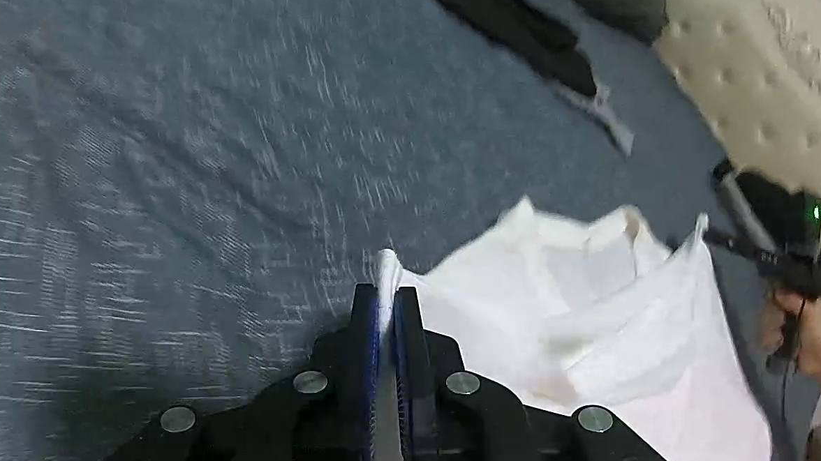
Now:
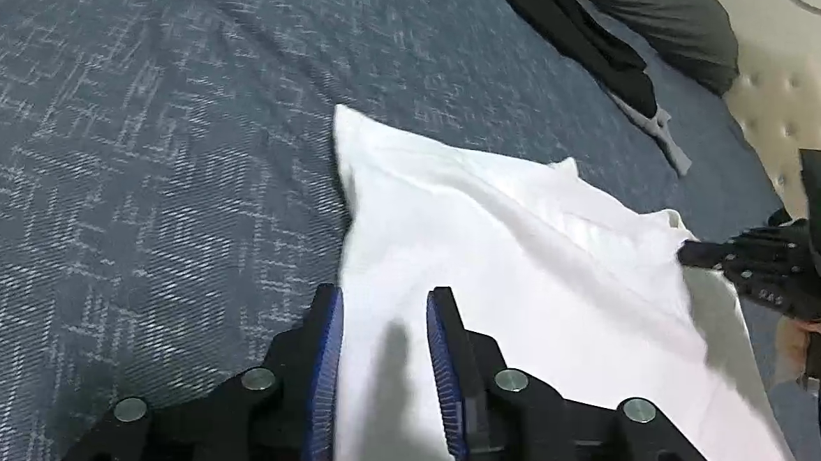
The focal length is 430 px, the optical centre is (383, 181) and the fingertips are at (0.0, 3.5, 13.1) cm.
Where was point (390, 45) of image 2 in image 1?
[316, 105]
